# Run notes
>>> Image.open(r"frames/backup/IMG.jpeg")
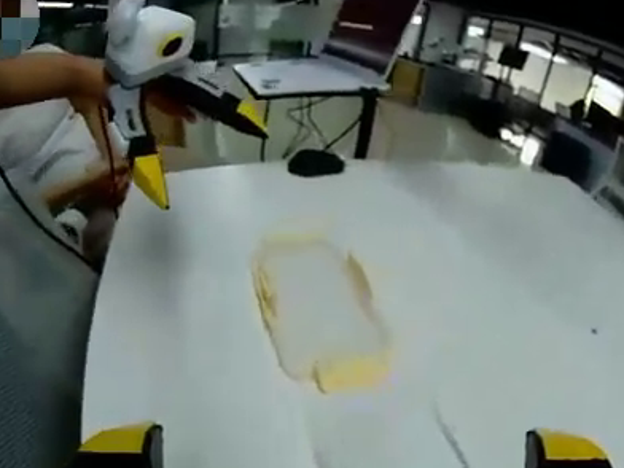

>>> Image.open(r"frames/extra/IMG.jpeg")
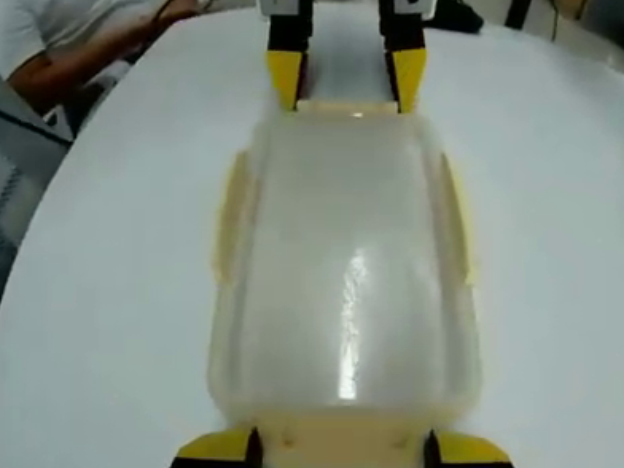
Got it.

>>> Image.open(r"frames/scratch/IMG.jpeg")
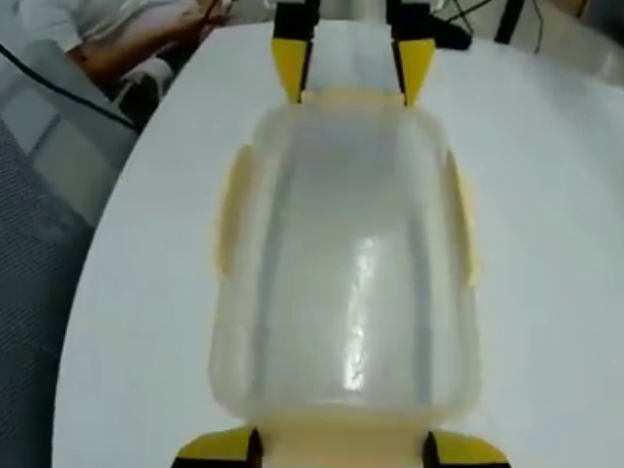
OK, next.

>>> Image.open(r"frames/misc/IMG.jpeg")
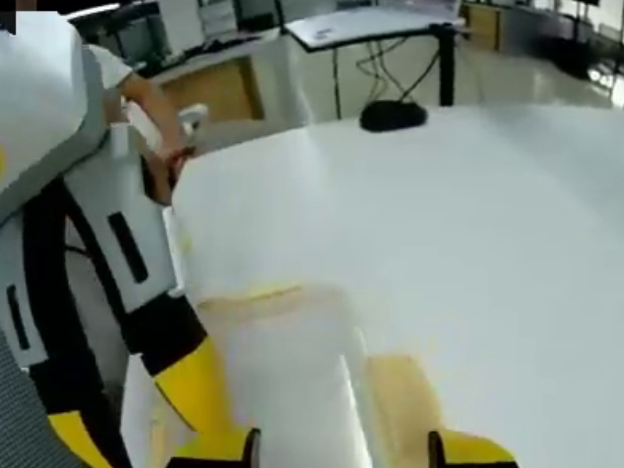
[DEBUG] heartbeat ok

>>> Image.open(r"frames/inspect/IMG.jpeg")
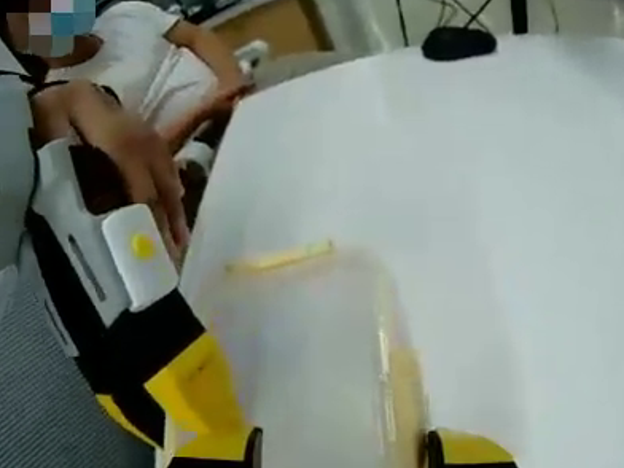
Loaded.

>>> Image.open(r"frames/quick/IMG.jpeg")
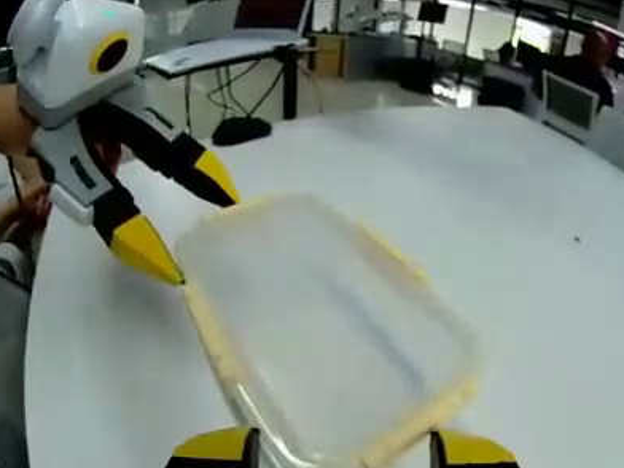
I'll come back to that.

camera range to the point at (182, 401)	18.3 centimeters
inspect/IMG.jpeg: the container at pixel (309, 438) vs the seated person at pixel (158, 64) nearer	the container
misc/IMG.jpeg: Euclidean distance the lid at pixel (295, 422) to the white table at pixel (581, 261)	27.8 centimeters
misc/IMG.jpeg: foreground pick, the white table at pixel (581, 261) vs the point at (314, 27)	the white table at pixel (581, 261)
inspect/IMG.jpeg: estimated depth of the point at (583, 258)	16.8 centimeters
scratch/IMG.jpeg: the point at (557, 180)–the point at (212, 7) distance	73.7 centimeters
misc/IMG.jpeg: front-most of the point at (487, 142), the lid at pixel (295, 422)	the lid at pixel (295, 422)
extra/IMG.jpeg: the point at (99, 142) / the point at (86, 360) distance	17.6 centimeters
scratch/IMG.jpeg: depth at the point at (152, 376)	19.4 centimeters
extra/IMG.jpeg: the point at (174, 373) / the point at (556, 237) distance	20.6 centimeters
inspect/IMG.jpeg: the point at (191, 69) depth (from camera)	72.6 centimeters
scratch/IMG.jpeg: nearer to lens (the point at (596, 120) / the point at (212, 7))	the point at (596, 120)
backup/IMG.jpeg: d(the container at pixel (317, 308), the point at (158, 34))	30.0 centimeters
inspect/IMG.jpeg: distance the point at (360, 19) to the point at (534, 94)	183.7 centimeters
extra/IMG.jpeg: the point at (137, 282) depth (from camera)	15.5 centimeters
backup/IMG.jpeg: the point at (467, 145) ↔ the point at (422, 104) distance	135.2 centimeters
